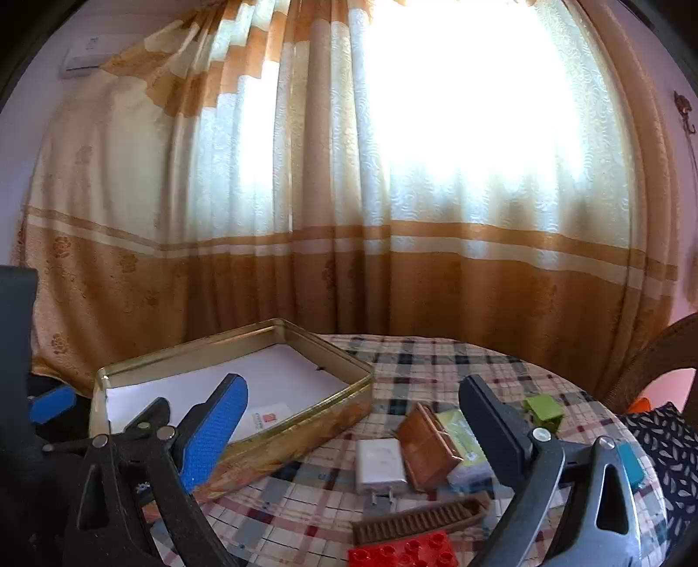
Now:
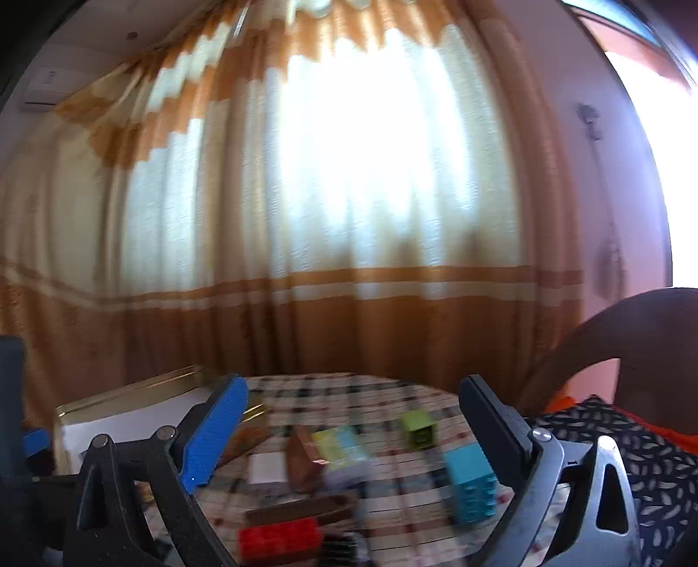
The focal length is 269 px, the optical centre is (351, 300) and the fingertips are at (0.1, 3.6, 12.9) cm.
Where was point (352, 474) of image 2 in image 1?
[482, 471]
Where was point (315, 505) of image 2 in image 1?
[444, 512]
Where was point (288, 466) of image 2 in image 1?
[403, 457]
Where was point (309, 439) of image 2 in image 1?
[440, 425]
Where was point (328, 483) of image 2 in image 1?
[453, 480]
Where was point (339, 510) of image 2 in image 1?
[472, 519]
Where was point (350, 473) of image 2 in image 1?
[482, 469]
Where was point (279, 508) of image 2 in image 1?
[399, 518]
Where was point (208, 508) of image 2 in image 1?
[296, 509]
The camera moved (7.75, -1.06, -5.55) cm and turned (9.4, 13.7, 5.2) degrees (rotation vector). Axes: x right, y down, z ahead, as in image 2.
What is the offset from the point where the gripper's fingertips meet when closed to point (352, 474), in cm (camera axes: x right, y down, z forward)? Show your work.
Match in image 1: (482, 471)
Lens distortion: too large to triangulate
Depth by eye ≈ 21.7 cm
Right of the camera ≈ 0.0 cm
Down from the camera ≈ 16.6 cm
Offset = (right, down, depth) - fingertips = (0.0, 16.6, 21.7) - (0.1, 3.6, 12.9) = (-0.1, 13.0, 8.8) cm
Would the fingertips close on that exact spot? no
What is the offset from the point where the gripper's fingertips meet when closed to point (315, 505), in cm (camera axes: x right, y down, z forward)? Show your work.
Match in image 1: (444, 512)
Lens distortion: too large to triangulate
Depth by eye ≈ 17.7 cm
Right of the camera ≈ -3.1 cm
Down from the camera ≈ 17.3 cm
Offset = (right, down, depth) - fingertips = (-3.1, 17.3, 17.7) - (0.1, 3.6, 12.9) = (-3.2, 13.7, 4.8) cm
Would the fingertips close on that exact spot? no
